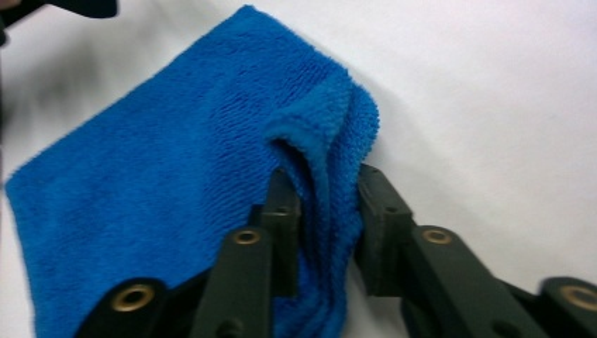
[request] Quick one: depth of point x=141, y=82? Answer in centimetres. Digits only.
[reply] 19
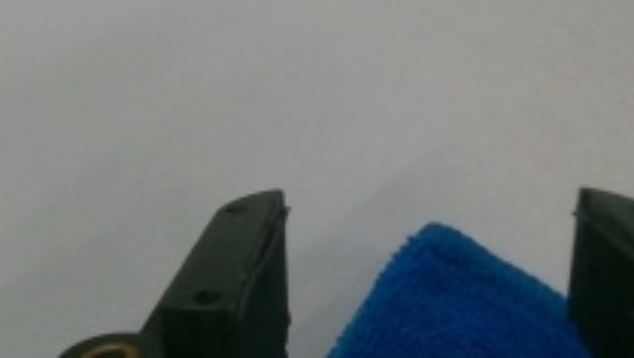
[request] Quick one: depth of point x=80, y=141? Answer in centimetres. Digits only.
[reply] 17
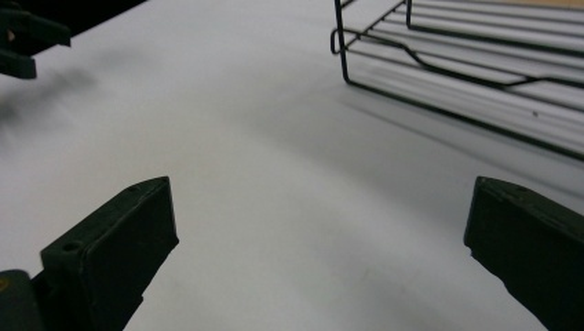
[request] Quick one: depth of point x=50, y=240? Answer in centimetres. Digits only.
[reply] 21
